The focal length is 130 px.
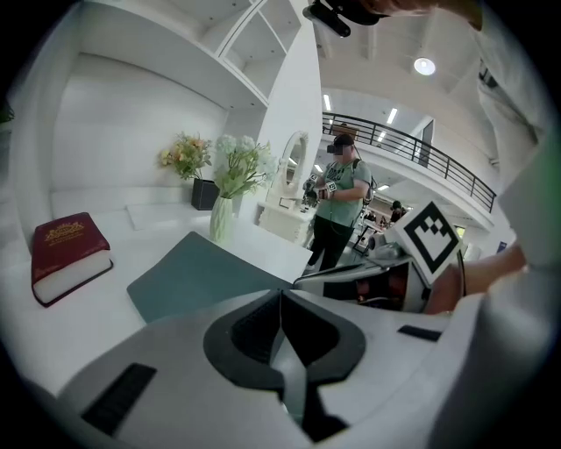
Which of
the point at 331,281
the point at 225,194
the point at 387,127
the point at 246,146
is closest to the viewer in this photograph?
the point at 331,281

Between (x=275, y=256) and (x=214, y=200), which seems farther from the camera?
(x=214, y=200)

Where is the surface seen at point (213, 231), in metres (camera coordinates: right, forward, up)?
(-0.176, 0.336, -0.018)

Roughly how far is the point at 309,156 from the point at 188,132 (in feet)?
5.61

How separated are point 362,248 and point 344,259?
1170 millimetres

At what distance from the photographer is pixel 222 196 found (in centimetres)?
32.2

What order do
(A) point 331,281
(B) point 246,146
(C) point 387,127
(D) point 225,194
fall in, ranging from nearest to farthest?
(A) point 331,281 → (B) point 246,146 → (D) point 225,194 → (C) point 387,127

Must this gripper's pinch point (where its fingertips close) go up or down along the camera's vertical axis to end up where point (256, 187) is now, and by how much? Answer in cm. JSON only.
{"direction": "up", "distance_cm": 16.0}

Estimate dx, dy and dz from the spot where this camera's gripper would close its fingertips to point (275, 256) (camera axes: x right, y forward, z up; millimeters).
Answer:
(-17, 274, -42)

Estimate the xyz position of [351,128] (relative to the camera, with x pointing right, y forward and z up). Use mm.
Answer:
(2152, 3150, 2863)

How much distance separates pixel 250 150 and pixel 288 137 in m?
1.13

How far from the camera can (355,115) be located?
311.9 centimetres

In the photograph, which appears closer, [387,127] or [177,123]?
[177,123]

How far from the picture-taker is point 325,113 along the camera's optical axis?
11.025ft

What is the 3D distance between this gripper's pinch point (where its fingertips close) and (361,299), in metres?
0.08

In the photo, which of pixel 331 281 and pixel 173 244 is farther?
pixel 173 244

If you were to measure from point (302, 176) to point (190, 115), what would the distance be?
1552 mm

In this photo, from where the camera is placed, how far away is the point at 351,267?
6.10 inches

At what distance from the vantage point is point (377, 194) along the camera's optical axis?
14.029 feet

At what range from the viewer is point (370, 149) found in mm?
2979

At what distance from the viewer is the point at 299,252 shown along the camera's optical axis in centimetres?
46.1

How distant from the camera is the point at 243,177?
29.1 cm

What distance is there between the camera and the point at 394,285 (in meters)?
0.10

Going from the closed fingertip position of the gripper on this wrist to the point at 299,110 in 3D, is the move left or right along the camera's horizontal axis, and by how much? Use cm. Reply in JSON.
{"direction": "right", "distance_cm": 20.2}

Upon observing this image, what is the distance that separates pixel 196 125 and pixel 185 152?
0.495ft

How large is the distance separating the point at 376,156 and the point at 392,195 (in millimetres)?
2042

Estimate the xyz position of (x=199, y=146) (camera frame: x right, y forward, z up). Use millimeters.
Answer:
(-330, 456, 323)
